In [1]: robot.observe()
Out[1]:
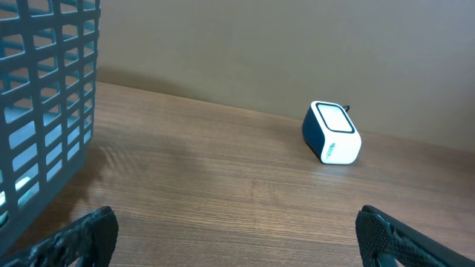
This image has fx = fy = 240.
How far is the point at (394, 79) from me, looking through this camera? 60.7 cm
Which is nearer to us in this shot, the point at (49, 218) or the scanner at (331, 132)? the point at (49, 218)
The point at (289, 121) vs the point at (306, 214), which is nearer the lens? the point at (306, 214)
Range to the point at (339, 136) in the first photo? 46.7 cm
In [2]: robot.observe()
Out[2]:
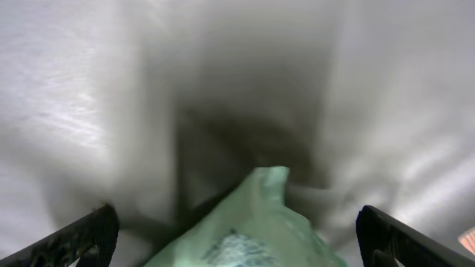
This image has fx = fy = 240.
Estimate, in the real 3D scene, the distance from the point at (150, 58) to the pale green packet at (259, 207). 5.9 cm
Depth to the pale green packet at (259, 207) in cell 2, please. 7.8 cm
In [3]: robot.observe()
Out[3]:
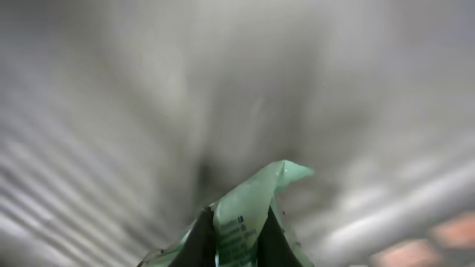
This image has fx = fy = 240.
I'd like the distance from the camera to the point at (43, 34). 10.5 cm
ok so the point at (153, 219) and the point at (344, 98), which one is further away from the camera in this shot the point at (153, 219)
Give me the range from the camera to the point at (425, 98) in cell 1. 63.9 cm
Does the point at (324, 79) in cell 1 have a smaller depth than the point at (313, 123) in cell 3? no
